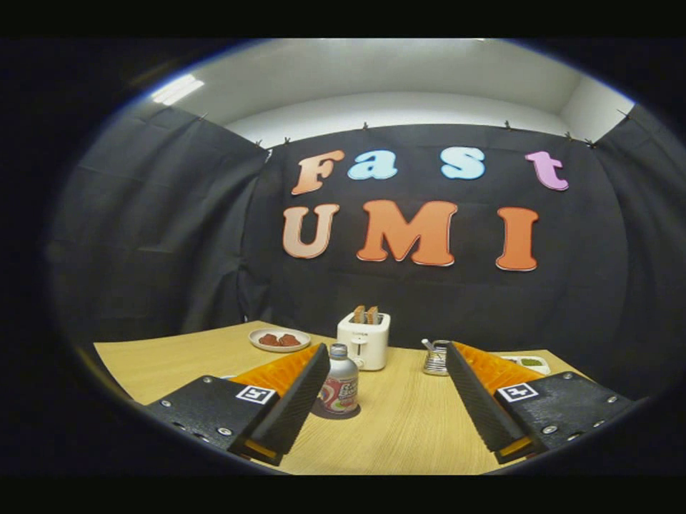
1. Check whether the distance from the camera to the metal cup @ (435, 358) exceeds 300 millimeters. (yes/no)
yes
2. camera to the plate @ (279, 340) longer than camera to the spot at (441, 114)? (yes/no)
no
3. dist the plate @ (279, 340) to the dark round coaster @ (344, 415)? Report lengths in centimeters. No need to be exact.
46 centimeters
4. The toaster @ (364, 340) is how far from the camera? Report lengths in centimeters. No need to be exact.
54 centimeters
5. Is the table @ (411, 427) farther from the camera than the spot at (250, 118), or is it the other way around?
the spot at (250, 118)
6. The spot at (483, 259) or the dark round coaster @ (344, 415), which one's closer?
the dark round coaster @ (344, 415)
